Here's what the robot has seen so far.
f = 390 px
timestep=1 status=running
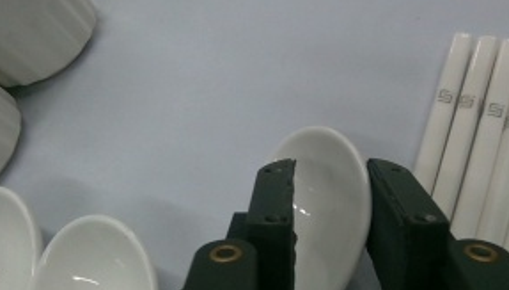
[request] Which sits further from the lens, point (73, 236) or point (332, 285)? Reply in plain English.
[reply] Point (73, 236), it's more distant.
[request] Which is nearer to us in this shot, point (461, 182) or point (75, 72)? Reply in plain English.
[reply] It's point (461, 182).
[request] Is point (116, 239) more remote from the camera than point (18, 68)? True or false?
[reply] False.
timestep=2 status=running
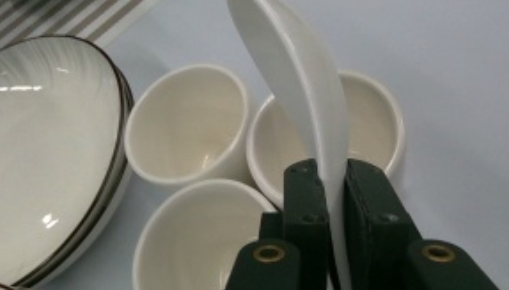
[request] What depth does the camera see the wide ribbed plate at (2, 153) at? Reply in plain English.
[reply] Approximately 29.7 cm.
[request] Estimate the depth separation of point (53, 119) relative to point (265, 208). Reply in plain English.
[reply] Around 15.1 cm deeper.
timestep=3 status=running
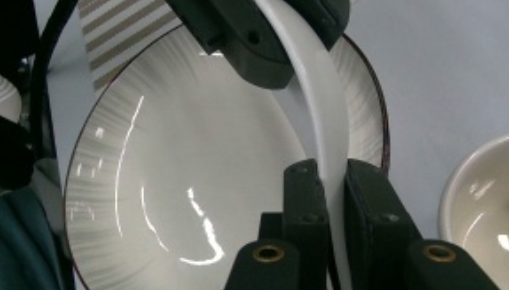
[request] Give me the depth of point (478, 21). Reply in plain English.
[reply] It's about 21.0 cm away.
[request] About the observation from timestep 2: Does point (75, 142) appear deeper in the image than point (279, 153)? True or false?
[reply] True.
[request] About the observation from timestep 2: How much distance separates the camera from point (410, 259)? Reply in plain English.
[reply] It's about 6.5 cm away.
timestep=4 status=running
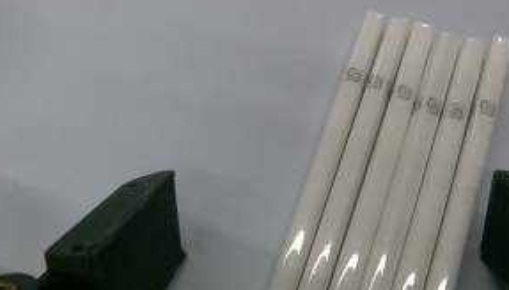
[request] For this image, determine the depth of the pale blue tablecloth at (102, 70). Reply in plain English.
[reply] The pale blue tablecloth at (102, 70) sits about 13.9 cm away.
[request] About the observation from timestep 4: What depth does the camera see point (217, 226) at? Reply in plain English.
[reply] Maybe 10.6 cm.
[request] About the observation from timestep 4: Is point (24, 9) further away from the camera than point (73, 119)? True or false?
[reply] True.
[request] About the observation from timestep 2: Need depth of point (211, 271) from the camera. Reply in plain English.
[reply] Depth: 19.8 cm.
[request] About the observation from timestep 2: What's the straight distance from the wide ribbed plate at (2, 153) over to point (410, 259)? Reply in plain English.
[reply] My estimate is 31.1 cm.
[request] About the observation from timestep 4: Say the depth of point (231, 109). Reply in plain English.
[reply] It's 12.5 cm away.
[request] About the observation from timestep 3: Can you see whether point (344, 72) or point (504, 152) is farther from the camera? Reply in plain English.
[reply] I'd go with point (344, 72).
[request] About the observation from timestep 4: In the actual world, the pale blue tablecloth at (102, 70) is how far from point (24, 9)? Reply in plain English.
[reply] approx 4.7 cm
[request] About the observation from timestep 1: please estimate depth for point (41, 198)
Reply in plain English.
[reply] Estimated at 16.0 cm.
